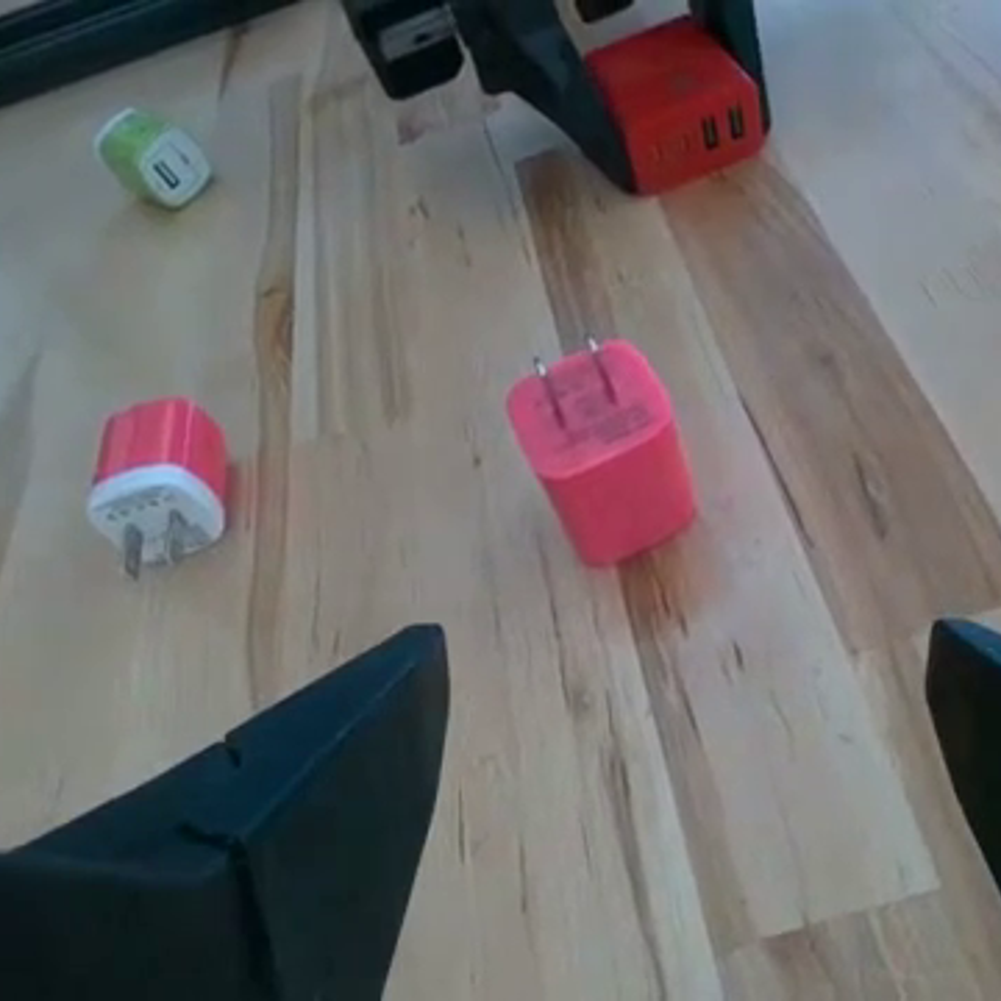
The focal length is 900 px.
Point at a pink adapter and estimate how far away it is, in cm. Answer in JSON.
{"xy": [604, 457], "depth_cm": 19.3}
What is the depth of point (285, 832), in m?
0.064
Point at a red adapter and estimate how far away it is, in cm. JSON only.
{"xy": [671, 118], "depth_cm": 29.4}
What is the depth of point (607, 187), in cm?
31.6
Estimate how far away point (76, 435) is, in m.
0.303
